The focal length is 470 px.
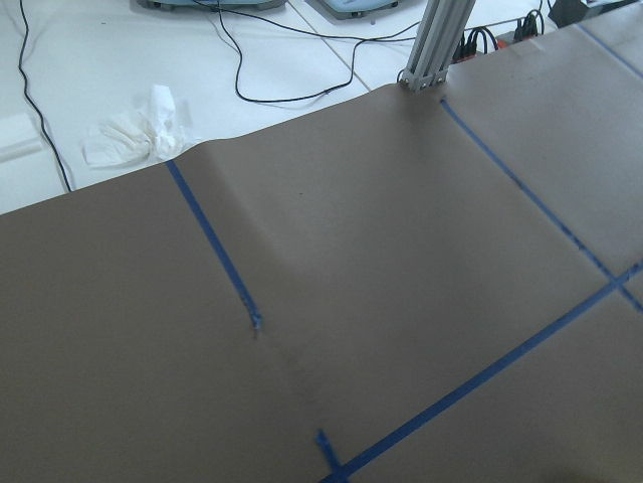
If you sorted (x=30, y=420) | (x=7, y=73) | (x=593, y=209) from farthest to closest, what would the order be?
(x=7, y=73) > (x=593, y=209) > (x=30, y=420)

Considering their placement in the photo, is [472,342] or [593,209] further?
[593,209]

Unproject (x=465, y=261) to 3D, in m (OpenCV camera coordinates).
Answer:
(0.167, 0.020, 0.543)

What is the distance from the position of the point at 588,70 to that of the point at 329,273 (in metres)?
0.563

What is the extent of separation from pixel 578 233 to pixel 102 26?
2.867 feet

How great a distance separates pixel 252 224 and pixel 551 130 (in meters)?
0.451

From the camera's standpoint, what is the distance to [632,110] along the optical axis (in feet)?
2.309

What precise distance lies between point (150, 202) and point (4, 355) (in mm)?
213

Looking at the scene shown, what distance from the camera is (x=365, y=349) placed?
47.7 cm

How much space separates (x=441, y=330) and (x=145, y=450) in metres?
0.308

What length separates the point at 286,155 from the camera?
604 mm

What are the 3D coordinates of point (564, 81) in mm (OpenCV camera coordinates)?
(378, -254, 727)

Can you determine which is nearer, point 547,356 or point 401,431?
point 401,431

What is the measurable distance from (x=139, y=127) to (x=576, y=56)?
0.715m

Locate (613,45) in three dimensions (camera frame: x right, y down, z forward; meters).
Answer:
(0.490, -0.334, 0.782)

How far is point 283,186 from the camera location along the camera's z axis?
57.7 centimetres

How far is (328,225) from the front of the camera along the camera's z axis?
0.552m

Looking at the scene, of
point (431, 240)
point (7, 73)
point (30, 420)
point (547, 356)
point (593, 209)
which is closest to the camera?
point (30, 420)

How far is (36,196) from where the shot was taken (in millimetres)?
665

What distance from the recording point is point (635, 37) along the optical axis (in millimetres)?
801

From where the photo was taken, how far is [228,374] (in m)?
0.452

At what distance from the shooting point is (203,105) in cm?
78.1

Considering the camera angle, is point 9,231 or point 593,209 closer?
point 9,231
